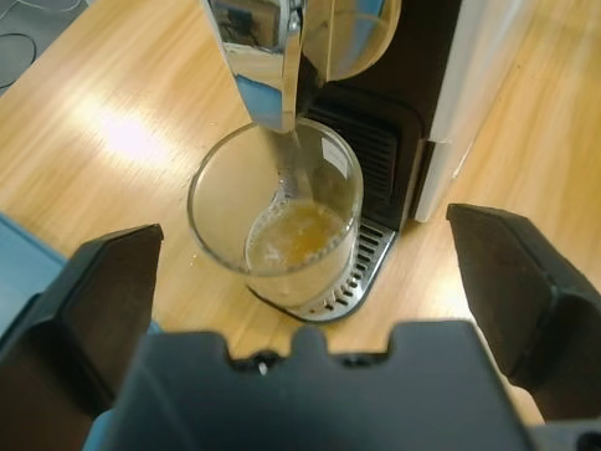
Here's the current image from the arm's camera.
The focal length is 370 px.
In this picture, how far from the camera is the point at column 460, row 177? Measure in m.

roughly 0.260 m

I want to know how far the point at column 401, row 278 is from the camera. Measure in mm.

roughly 234 mm

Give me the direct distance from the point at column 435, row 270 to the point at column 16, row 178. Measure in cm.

roughly 34.9 cm

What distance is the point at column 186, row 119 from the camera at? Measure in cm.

roughly 32.2 cm

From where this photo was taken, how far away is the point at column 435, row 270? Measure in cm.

roughly 23.4 cm

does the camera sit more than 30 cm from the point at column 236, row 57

no

